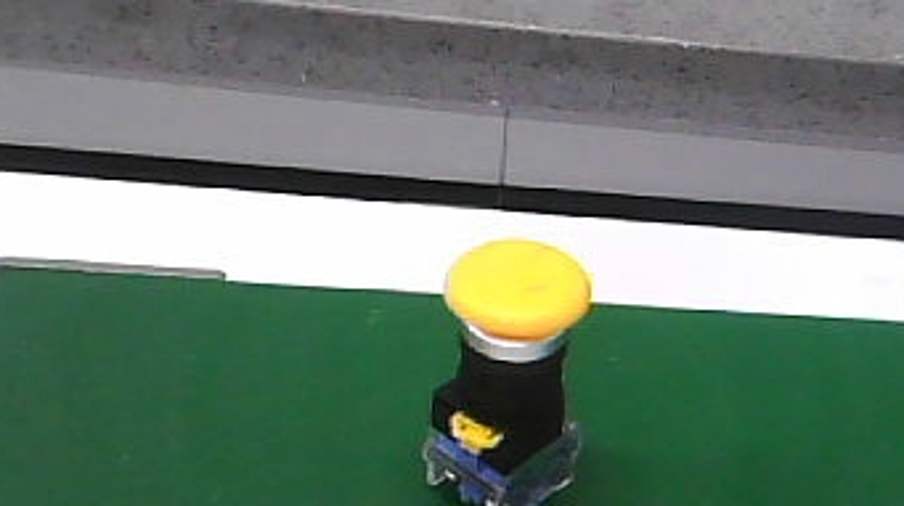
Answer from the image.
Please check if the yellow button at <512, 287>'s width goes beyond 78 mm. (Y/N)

N

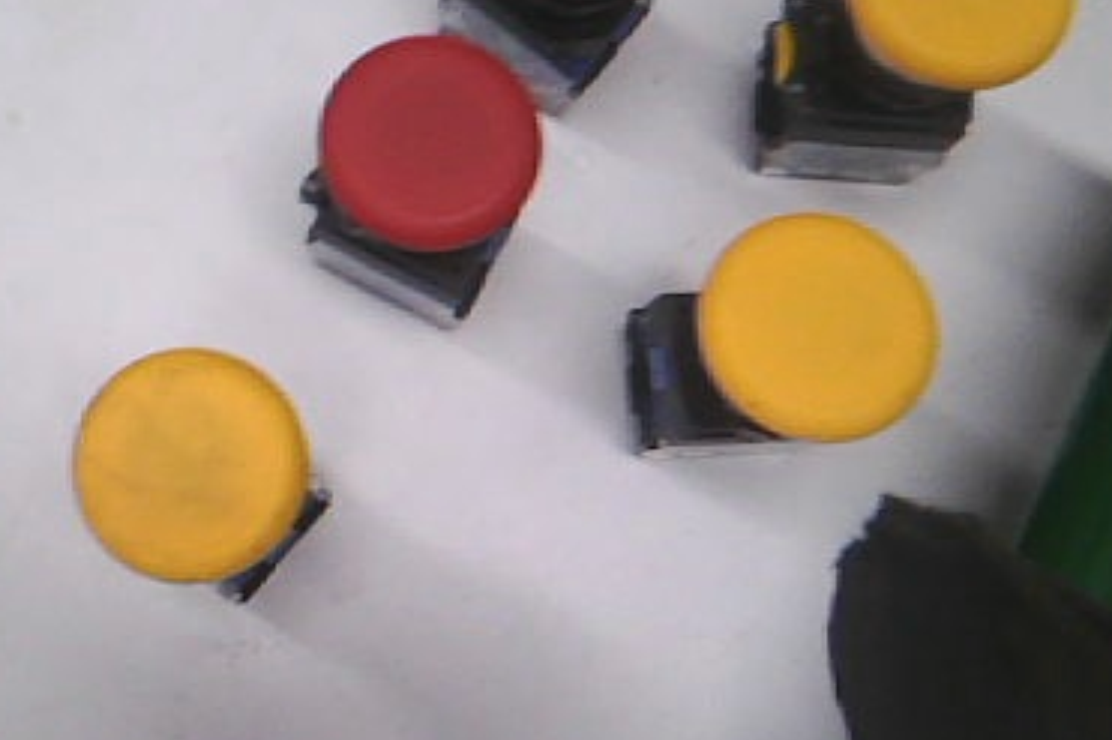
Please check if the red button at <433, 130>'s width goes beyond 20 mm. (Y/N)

Y

